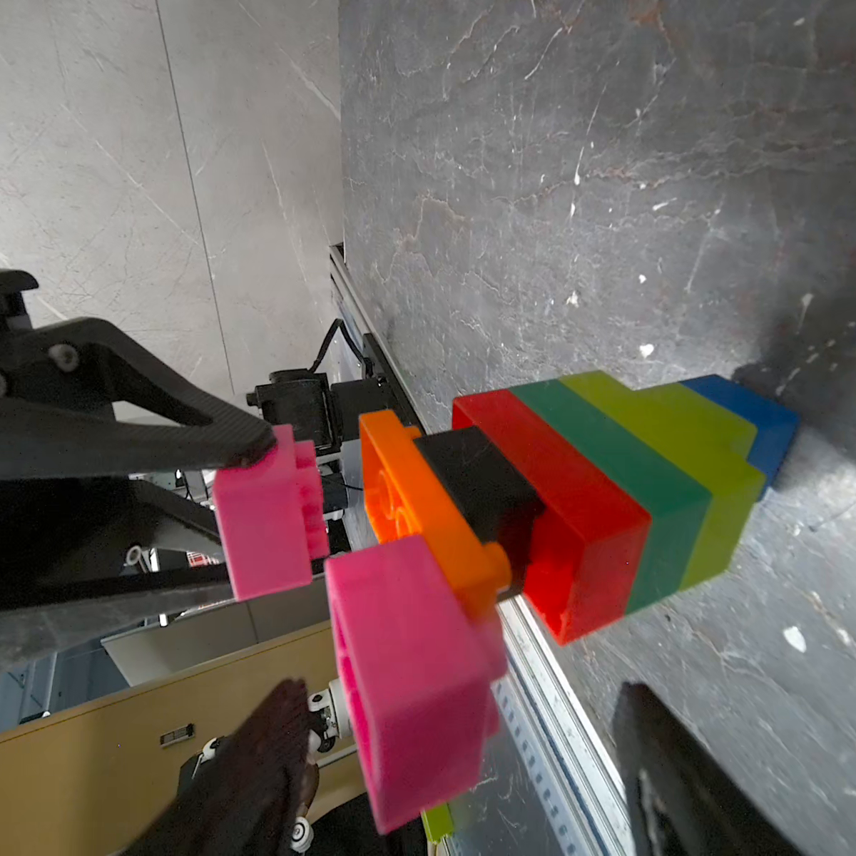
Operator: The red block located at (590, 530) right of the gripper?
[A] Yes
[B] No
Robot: A
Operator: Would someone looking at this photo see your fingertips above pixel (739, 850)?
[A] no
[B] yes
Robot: B
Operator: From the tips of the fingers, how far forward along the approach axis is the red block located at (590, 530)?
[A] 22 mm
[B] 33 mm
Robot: B
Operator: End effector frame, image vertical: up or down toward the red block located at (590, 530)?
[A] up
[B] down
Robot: A
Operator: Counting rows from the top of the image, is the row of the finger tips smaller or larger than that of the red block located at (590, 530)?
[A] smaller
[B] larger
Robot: B
